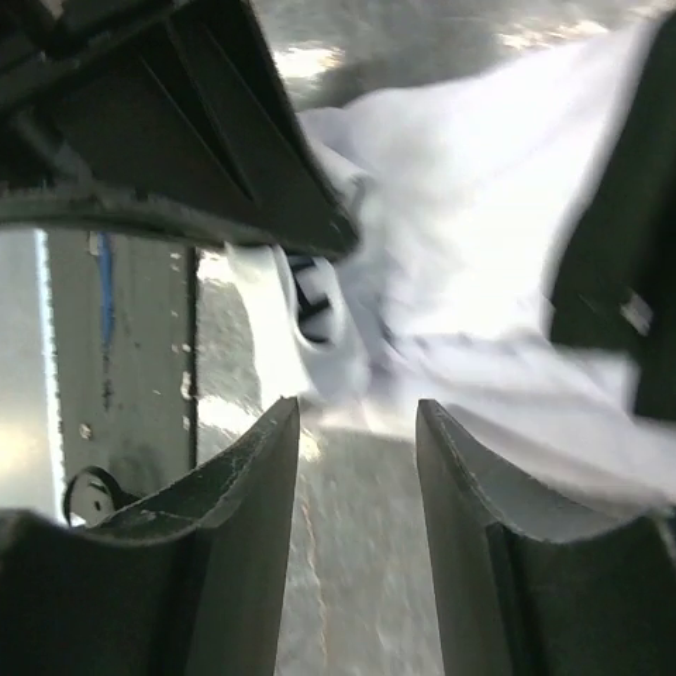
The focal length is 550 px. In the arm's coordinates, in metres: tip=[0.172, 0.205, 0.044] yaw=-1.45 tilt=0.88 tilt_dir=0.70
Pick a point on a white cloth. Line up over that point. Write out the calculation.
White cloth: at (478, 169)
Going straight down, the gripper lands at: (418, 388)
Offset right in the picture ~ 0.023 m
Offset up in the picture ~ 0.065 m
Picture right, in the arm's axes = (cos(yaw), sin(yaw)) = (cos(-1.45), sin(-1.45)) = (0.121, -0.993)
Picture up, in the arm's axes = (-sin(yaw), cos(yaw)) = (0.993, 0.121)
Move = offset right * picture right + offset up * picture up = 0.023 * (0.121, -0.993) + 0.065 * (0.993, 0.121) = (0.067, -0.015) m
New position = tip + move = (0.172, 0.205) + (0.067, -0.015) = (0.239, 0.190) m
Length of the move = sqrt(0.067**2 + (-0.015)**2) = 0.069 m
Lined up before the move (within 0.02 m)? 0.069 >= 0.02, so no
